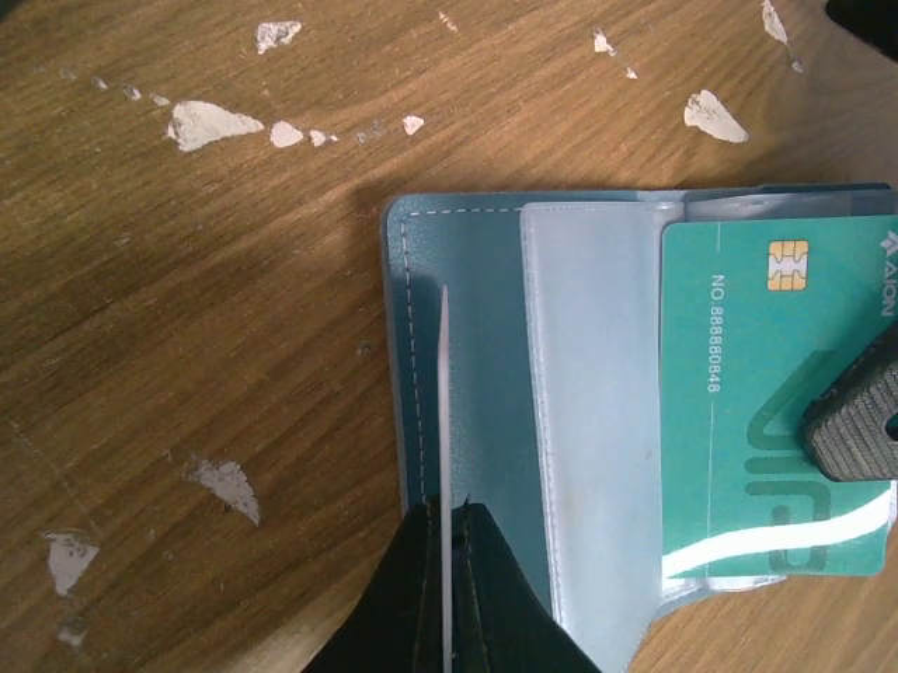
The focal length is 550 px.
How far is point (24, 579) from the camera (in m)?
0.081
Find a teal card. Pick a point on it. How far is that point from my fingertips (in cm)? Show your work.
Where the fingertips would meet: pixel (451, 539), depth ~ 9.5 cm
Teal card: pixel (772, 302), depth ~ 12.3 cm
Forward = object depth - fingertip depth = 12.3 - 9.5 = 2.8 cm
Right of the fingertips ~ 7.3 cm
Down from the fingertips ~ -4.3 cm
Straight-line distance = sqrt(forward**2 + right**2 + down**2) = sqrt(2.8**2 + 7.3**2 + (-4.3)**2) = 8.9 cm
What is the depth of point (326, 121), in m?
0.094
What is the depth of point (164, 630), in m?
0.089
